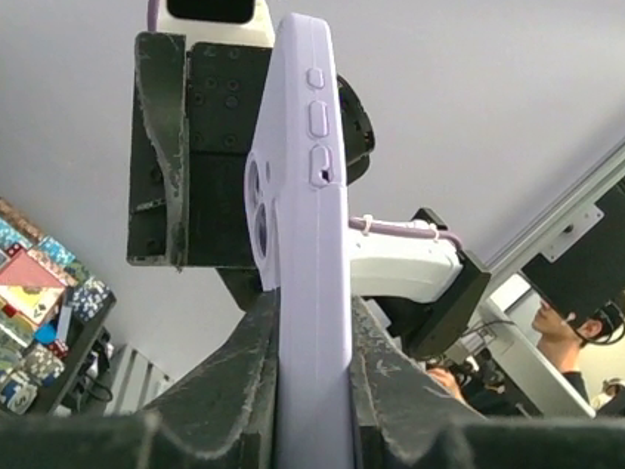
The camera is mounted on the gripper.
Say the depth of the spot at x=157, y=389. A rough figure will do. Reply in plain English. -> The range from the camera to the spot at x=157, y=389 is 35 inches.
Where along the depth axis is the spot at x=0, y=145, counting from the camera? A rough figure will do. Reply in plain English. -> The spot at x=0, y=145 lies at roughly 32 inches from the camera.
Depth to the spot at x=353, y=27, please. A rough figure will do. Reply in plain English. -> The camera sees the spot at x=353, y=27 at a depth of 32 inches.
What is the distance between the camera and the spot at x=129, y=343? A rough figure will do. Reply in plain English. -> Looking through the camera, the spot at x=129, y=343 is about 36 inches away.
Looking at this photo, what's the depth of the spot at x=237, y=388? A rough figure will do. Reply in plain English. -> In this image, the depth of the spot at x=237, y=388 is roughly 4 inches.
Which is farther from the spot the photo was taken from, the spot at x=578, y=410 or the spot at x=610, y=376? Reply in plain English. -> Looking at the spot at x=578, y=410 and the spot at x=610, y=376, the one further back is the spot at x=610, y=376.
